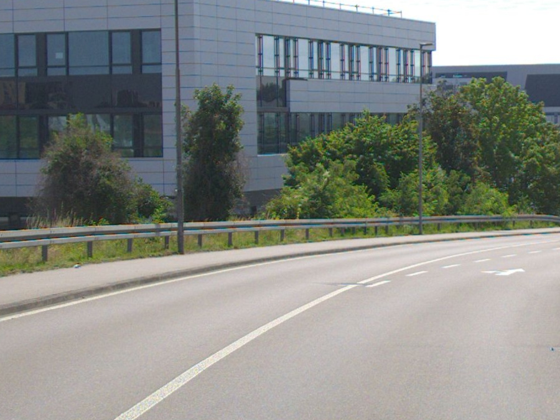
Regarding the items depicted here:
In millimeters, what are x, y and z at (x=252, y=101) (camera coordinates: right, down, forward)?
(-926, -3620, 71398)

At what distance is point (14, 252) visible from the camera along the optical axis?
122 feet

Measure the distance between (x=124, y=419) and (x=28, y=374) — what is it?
321 centimetres

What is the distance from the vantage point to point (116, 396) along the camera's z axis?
49.7 ft

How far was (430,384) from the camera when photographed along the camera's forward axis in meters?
16.3

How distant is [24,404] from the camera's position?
1459cm

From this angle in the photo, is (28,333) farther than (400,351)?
Yes

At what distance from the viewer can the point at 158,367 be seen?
17.7 meters

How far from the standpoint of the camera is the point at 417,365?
18.1 m

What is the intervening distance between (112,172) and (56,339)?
38448mm

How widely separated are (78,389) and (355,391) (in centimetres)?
203

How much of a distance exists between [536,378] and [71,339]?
5.71 metres

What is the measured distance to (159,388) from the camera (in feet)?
51.6

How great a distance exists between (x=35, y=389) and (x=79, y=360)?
8.87 feet

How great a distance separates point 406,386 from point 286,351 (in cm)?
360

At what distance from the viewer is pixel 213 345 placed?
2031 centimetres

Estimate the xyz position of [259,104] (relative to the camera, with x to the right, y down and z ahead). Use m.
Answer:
(-0.68, -3.50, 71.64)

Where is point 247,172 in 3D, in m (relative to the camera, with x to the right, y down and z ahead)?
(-1.09, -1.25, 71.55)

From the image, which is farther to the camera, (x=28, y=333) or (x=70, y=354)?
(x=28, y=333)

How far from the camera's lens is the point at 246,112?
71679mm
